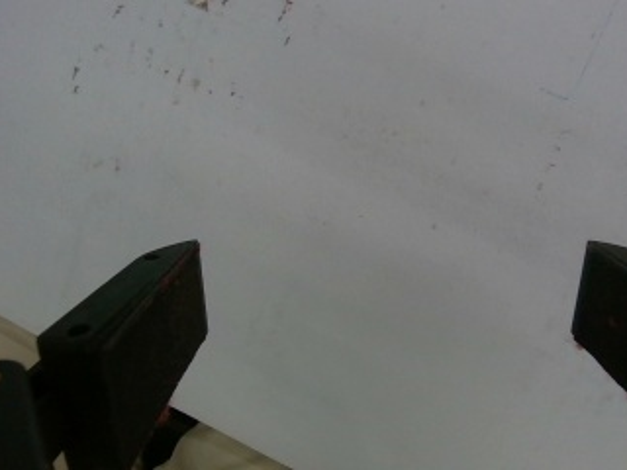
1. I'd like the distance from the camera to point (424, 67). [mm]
239 millimeters
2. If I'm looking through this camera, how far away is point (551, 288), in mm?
235 millimeters
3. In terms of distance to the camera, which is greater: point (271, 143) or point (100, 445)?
point (271, 143)
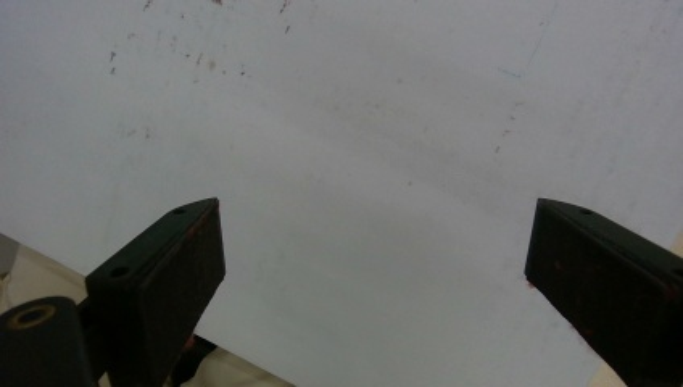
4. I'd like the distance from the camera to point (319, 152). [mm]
255 millimeters
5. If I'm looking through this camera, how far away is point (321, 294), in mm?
267 millimeters
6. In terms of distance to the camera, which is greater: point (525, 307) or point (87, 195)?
point (87, 195)
